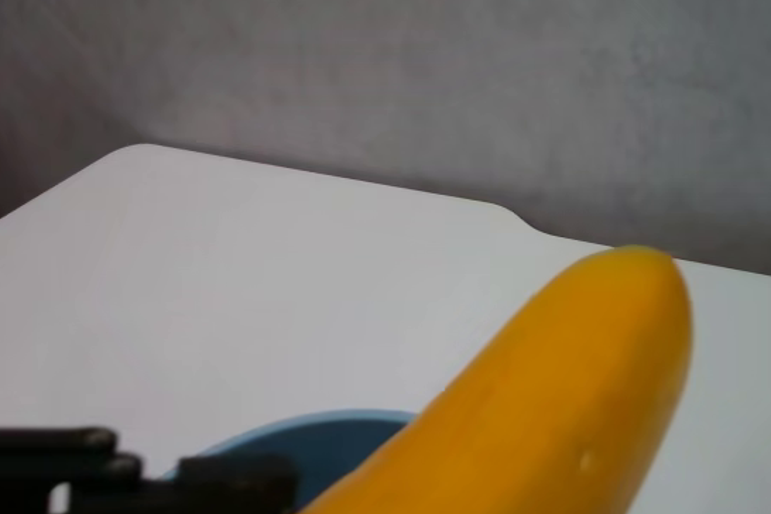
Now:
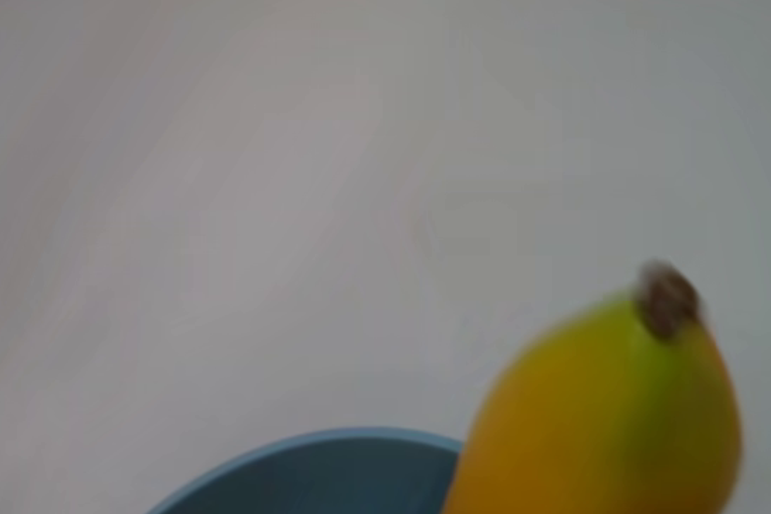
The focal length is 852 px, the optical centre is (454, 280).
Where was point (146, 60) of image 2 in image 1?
[327, 301]
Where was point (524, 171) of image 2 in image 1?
[676, 474]
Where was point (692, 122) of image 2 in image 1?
out of view
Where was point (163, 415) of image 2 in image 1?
out of view
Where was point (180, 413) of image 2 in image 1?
out of view
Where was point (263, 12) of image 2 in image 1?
[435, 280]
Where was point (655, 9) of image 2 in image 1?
out of view
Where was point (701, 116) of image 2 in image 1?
out of view
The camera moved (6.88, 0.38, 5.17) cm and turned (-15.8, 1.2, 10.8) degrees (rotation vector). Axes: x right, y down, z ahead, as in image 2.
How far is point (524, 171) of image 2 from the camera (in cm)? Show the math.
Match in image 1: (676, 474)
Lens distortion: small
With the camera's turn undone = (676, 474) rotated by (15.8, -1.2, -10.8) degrees = (663, 195)
Parallax in x = 663 - 524 = 139 px
Pixels from centre = 663 - 454 = 209 px
Depth = (focal length * move right - pixels from centre * move ahead) / parallax = (852 * 6.88 - 209 * 5.17) / 139 = (5861.76 - 1080.53) / 139 = 4781.23 / 139 = 34.4 cm
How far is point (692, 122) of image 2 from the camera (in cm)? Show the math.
Match in image 1: out of view, so can't triangulate
Depth ≈ 34.0 cm
